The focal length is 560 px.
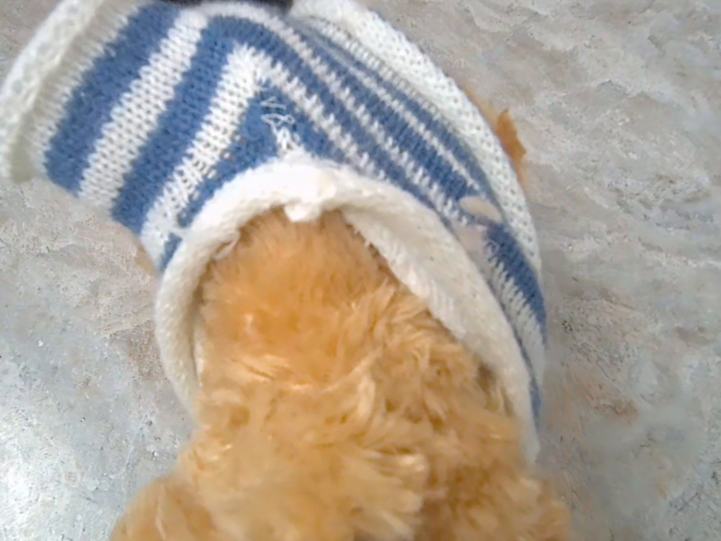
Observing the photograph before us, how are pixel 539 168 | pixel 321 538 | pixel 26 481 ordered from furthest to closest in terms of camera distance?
pixel 539 168, pixel 26 481, pixel 321 538

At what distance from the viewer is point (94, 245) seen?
303 mm

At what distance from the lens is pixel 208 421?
101 millimetres

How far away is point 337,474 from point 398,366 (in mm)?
21

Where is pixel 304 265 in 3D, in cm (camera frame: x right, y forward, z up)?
(-1.1, 10.4, 0.1)

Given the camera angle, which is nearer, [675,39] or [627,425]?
[627,425]

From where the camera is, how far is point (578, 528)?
270 mm

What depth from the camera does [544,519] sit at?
0.360 feet

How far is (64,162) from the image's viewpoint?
0.107 meters

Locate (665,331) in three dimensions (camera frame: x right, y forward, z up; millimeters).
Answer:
(163, 322, -30)

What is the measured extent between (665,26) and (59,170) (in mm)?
465

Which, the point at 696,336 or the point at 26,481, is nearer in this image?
the point at 26,481

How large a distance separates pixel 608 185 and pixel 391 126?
0.941 ft

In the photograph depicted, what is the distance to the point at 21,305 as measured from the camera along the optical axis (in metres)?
0.282

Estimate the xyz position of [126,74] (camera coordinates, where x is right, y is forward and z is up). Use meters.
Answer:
(-0.047, 0.104, 0.036)

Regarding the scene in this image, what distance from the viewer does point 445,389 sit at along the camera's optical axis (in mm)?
104

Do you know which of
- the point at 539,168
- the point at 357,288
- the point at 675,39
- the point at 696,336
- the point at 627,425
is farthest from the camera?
the point at 675,39

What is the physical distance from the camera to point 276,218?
0.105 metres

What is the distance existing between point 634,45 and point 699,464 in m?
0.280

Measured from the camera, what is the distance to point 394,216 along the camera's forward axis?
10.5 cm

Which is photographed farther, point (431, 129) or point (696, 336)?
point (696, 336)

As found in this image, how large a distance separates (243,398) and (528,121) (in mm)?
330

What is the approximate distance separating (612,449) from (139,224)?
0.260 meters
